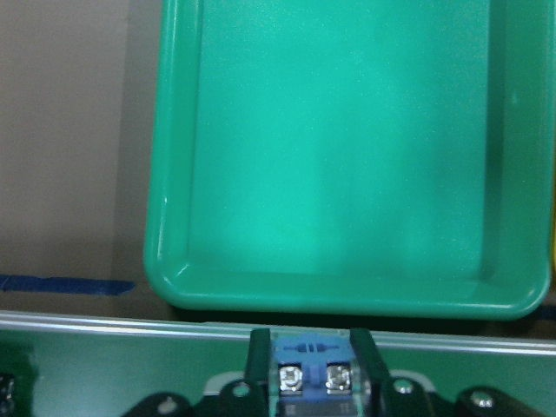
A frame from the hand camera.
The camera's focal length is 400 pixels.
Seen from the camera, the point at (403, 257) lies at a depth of 0.271 meters.
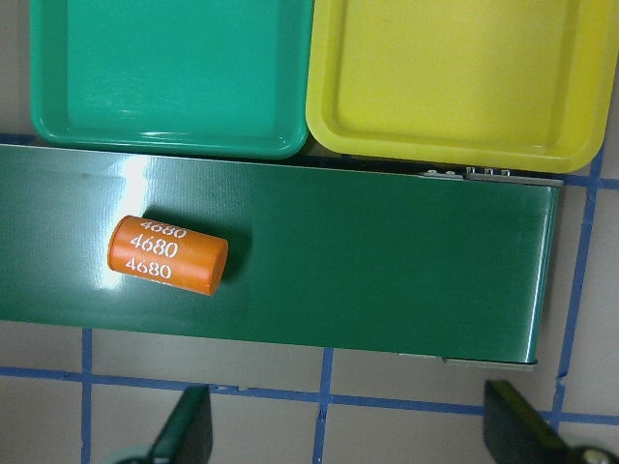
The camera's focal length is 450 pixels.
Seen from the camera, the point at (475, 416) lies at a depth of 0.463 meters.
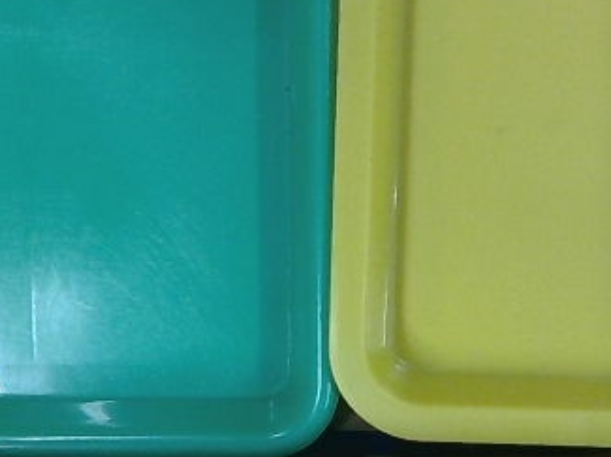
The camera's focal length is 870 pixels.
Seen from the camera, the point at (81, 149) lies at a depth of 0.370 meters.
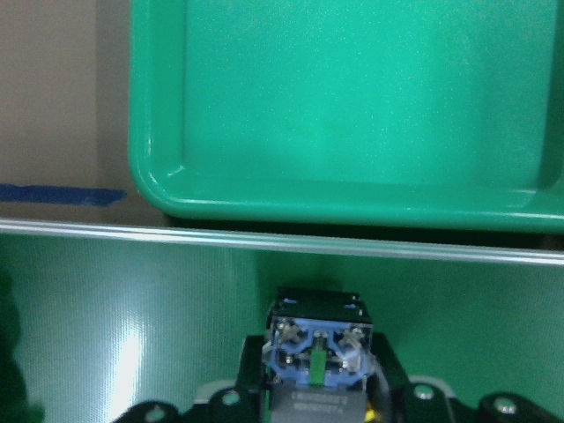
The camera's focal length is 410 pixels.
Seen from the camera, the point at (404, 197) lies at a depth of 0.214 meters.
